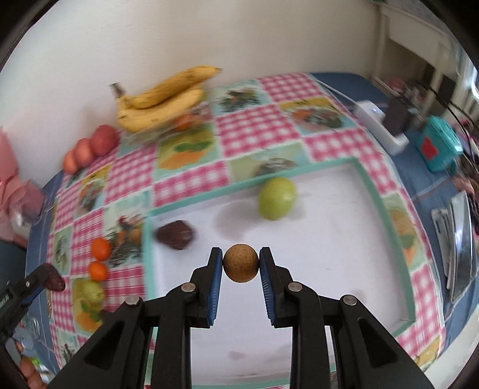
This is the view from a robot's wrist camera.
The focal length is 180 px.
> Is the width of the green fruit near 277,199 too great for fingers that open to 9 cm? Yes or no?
No.
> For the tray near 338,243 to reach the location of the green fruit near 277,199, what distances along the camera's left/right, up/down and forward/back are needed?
Left by 8 cm; up by 5 cm; forward by 0 cm.
